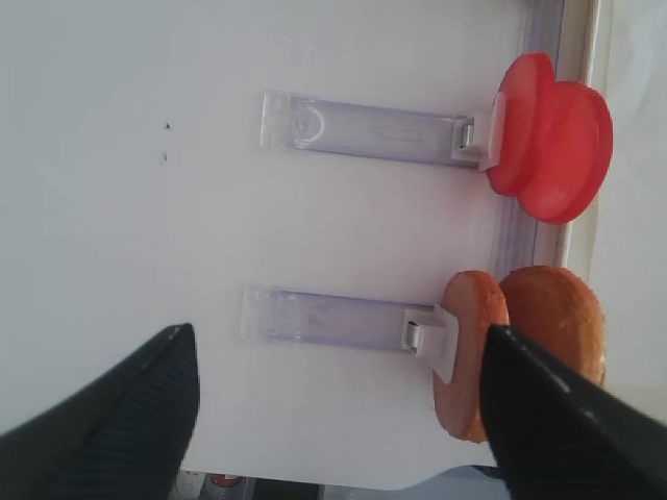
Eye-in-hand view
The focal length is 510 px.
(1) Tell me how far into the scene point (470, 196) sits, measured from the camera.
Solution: 34.6cm
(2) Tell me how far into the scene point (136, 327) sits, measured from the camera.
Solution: 33.9cm
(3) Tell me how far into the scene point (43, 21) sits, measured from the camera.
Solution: 33.2cm
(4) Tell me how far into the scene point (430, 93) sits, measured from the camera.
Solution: 34.3cm
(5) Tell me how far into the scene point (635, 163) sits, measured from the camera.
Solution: 34.8cm
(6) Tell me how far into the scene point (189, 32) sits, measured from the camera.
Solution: 33.6cm
